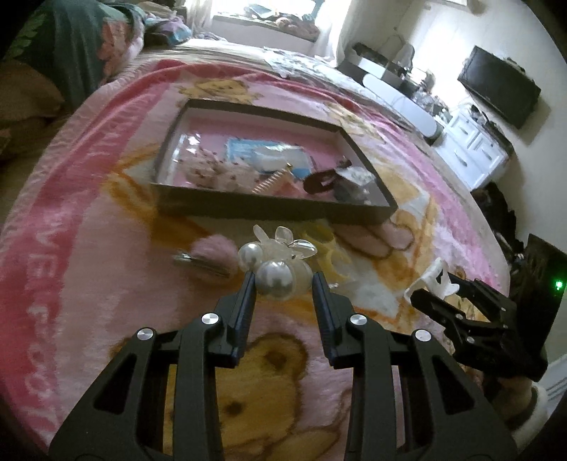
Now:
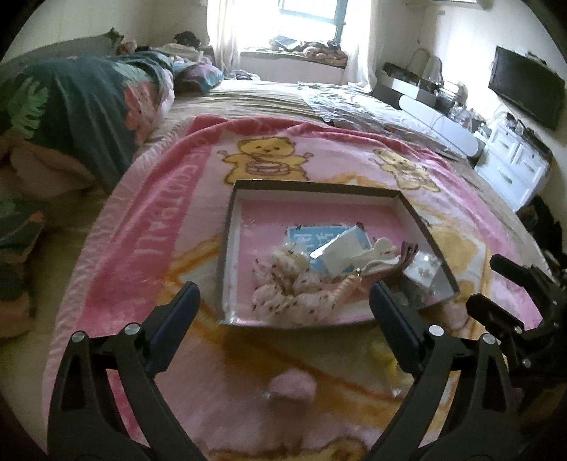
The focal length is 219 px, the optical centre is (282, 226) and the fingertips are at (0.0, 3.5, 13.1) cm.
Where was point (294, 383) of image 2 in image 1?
[214, 243]
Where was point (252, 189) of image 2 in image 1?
[201, 108]
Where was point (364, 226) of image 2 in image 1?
[303, 149]
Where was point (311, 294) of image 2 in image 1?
[240, 174]
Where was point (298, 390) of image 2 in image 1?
[217, 250]
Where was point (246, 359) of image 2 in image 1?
[173, 234]
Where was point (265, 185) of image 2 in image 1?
[214, 106]
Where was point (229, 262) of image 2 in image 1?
[170, 154]
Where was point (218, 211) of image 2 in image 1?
[168, 124]
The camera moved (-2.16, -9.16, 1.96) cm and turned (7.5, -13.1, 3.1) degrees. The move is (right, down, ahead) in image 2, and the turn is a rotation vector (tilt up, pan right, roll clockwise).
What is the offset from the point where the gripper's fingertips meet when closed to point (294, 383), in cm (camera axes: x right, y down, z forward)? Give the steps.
Same point in image 1: (214, 243)
Lens distortion: too large to triangulate
Estimated depth: about 14.5 cm
Right of the camera: about 0.9 cm
Down from the camera: about 12.9 cm
From the fingertips = (right, down, depth) - fingertips = (0.9, 12.9, 14.5) - (0.0, 3.5, 13.1) = (0.9, 9.4, 1.4) cm
Would closing now pinch that exact spot? no
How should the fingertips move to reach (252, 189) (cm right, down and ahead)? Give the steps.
Same point in image 1: (201, 108)
Lens distortion: too large to triangulate
Estimated depth: about 34.1 cm
Right of the camera: about -4.9 cm
Down from the camera: about -5.8 cm
From the fingertips = (right, down, depth) - fingertips = (-4.9, -5.8, 34.1) - (0.0, 3.5, 13.1) = (-4.9, -9.3, 21.0) cm
Would closing now pinch that exact spot? no
